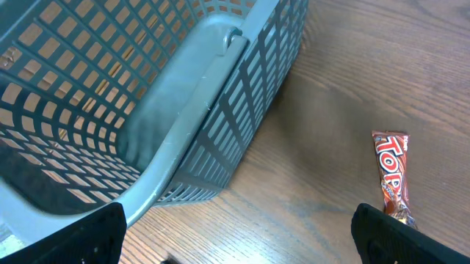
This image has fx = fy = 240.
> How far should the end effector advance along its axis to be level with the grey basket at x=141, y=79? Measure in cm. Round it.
37 cm
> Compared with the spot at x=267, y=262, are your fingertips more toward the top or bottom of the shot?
top
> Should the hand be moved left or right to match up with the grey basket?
left
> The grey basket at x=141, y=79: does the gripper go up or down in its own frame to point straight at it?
down
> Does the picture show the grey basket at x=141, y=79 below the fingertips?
no
